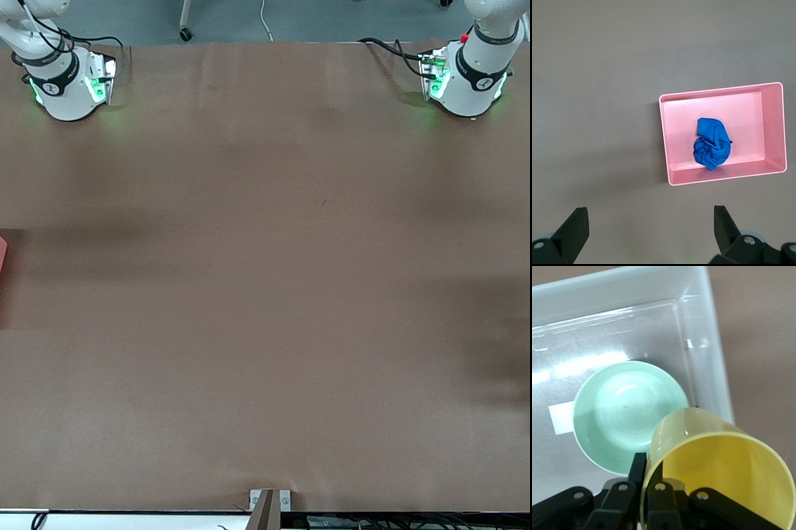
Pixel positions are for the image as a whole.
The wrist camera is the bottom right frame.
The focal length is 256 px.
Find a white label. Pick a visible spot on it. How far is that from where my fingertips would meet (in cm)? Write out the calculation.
Where the fingertips would meet: pixel (647, 477), depth ~ 16.4 cm
White label: pixel (560, 419), depth ~ 30.3 cm
Forward = object depth - fingertip depth = 30.3 - 16.4 = 13.9 cm
Right of the fingertips ~ -11.3 cm
Down from the fingertips ~ -1.7 cm
Total distance = sqrt(forward**2 + right**2 + down**2) = sqrt(13.9**2 + (-11.3)**2 + (-1.7)**2) = 18.0 cm
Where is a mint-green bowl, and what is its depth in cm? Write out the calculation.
Position in the image: (623, 411)
Edges: (584, 453), (659, 368)
Size in the image = sqrt((659 - 584)**2 + (453 - 368)**2) = 113 px
Real size ~ 12.4 cm
Distance from the camera = focal length * real size / size in the image = 256 * 12.4 / 113 = 28.1 cm
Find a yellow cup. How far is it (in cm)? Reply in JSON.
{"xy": [727, 470], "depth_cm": 18.5}
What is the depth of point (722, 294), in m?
0.294
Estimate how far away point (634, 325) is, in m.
0.294
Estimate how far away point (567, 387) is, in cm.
29.9
